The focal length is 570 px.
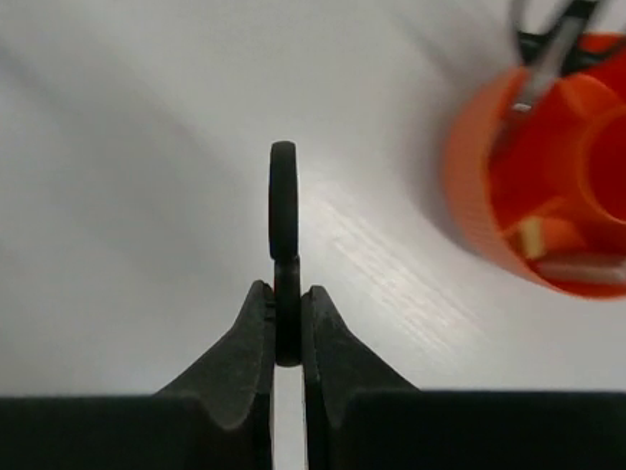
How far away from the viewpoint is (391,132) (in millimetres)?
393

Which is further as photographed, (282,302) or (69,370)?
(69,370)

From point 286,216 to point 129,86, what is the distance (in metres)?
0.278

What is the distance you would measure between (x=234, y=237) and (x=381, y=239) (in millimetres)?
102

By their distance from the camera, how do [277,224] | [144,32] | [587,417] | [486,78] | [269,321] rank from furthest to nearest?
[486,78]
[144,32]
[277,224]
[269,321]
[587,417]

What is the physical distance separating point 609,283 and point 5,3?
1.383 feet

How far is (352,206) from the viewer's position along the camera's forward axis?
1.294 ft

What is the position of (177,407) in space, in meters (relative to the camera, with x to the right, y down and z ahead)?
(-0.009, 0.011, 0.037)

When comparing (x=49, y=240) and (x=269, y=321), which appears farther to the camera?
(x=49, y=240)

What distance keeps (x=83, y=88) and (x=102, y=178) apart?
0.203 feet

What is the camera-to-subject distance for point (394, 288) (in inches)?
15.84

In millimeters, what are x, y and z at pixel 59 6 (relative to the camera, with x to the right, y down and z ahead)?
(-169, -152, 363)

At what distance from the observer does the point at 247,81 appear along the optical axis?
1.247 ft

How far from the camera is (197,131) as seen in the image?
37.9 cm

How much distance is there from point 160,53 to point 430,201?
21.2 cm

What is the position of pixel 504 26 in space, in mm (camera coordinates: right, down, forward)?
(136, -148, 395)

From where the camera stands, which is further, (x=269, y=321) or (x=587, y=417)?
(x=269, y=321)

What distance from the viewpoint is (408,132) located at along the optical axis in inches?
15.53

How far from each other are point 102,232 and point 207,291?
81mm

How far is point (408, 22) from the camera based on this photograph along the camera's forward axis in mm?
388

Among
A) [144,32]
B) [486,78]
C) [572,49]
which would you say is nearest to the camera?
[572,49]

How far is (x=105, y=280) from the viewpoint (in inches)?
15.01

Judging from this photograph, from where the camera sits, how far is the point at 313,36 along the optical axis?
0.382 metres
